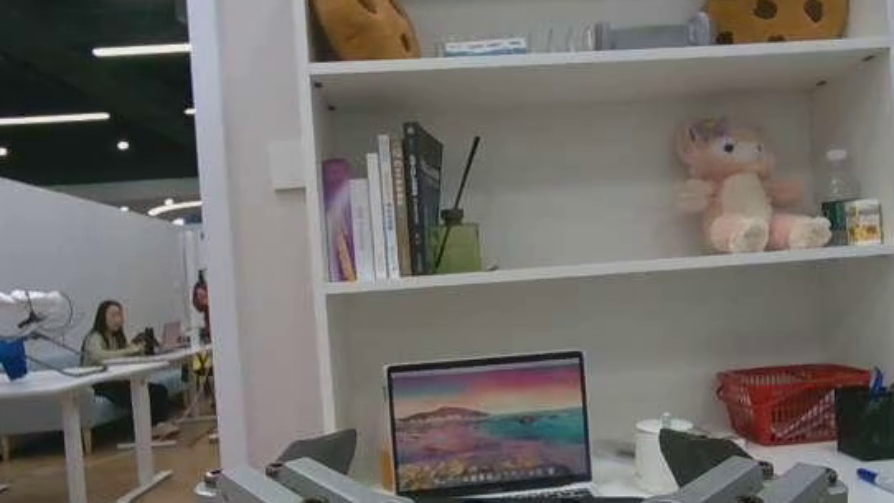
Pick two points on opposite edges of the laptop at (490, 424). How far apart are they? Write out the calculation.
Real size ~ 29.6 cm
Edges: (392, 432), (588, 417)
Size in pixels = sqrt((588 - 392)**2 + (432 - 417)**2) = 197 px
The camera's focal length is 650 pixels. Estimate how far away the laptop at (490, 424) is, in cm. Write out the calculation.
Distance from the camera = focal length * real size / size in pixels = 650 * 29.6 / 197 = 97.7 cm
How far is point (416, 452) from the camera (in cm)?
96.5
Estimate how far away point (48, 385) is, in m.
3.252
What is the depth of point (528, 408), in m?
0.982
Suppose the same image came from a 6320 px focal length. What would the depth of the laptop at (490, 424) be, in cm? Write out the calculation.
Distance from the camera = focal length * real size / size in pixels = 6320 * 29.6 / 197 = 949.6 cm
